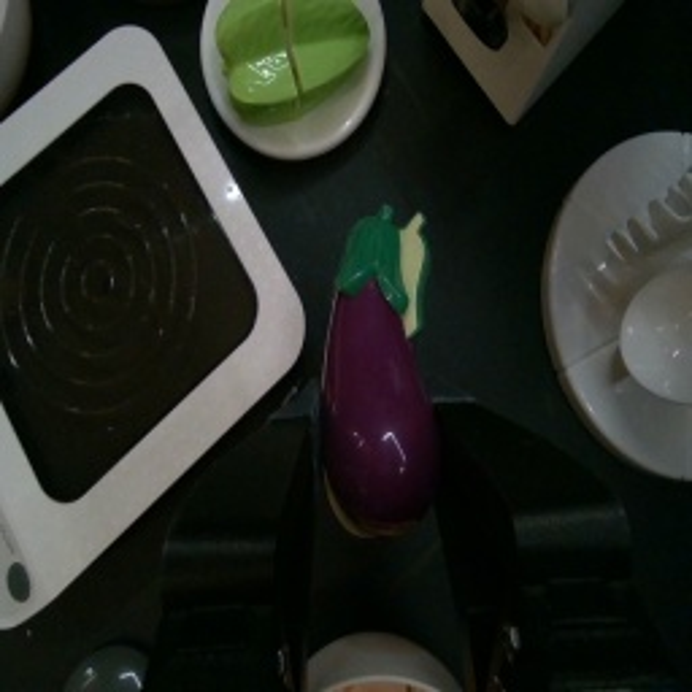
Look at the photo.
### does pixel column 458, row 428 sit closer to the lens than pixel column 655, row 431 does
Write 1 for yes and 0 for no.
1

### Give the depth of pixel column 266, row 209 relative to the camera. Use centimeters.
approx. 21.4 cm

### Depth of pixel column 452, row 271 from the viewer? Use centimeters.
approx. 21.2 cm

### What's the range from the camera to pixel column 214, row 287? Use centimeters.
approx. 19.2 cm

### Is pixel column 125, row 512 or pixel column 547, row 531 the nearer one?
pixel column 547, row 531

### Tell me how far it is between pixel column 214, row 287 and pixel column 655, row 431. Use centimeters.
approx. 20.8 cm

